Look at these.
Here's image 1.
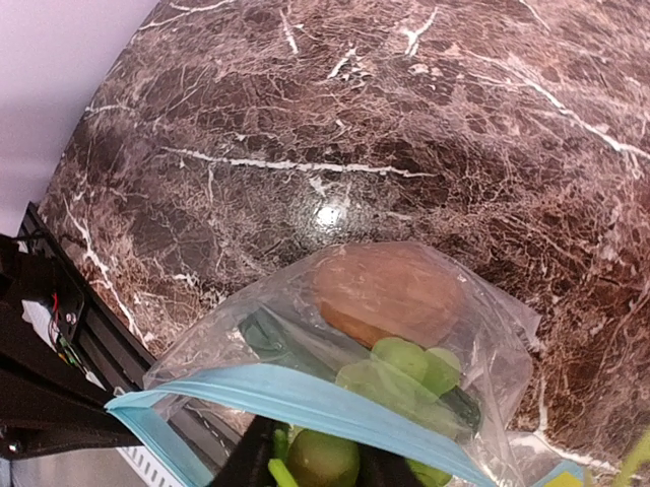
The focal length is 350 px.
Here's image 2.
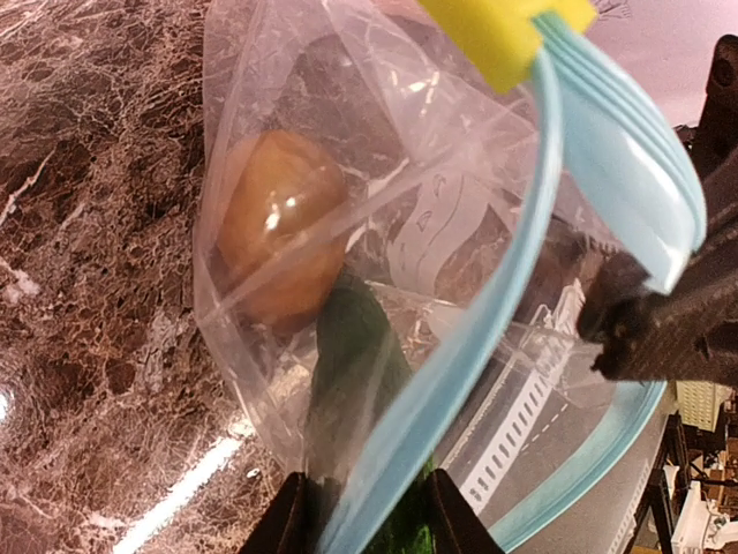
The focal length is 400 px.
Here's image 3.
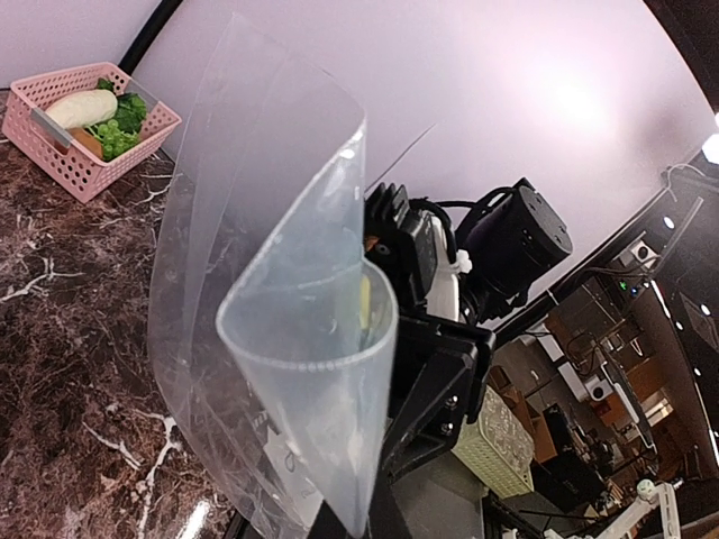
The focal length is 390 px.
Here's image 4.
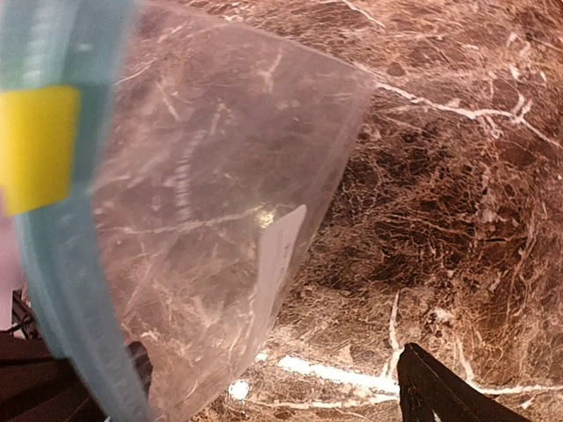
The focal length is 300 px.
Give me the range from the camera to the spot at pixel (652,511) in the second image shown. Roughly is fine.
Approx. 479 mm
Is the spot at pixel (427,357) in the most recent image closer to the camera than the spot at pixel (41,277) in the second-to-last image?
Yes
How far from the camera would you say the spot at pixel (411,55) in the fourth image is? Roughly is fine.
Approx. 227 mm
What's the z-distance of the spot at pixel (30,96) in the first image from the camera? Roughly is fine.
Approx. 390 mm
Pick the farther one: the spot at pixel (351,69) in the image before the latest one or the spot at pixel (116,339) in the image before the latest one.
The spot at pixel (351,69) in the image before the latest one
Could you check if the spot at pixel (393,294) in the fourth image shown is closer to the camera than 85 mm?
No
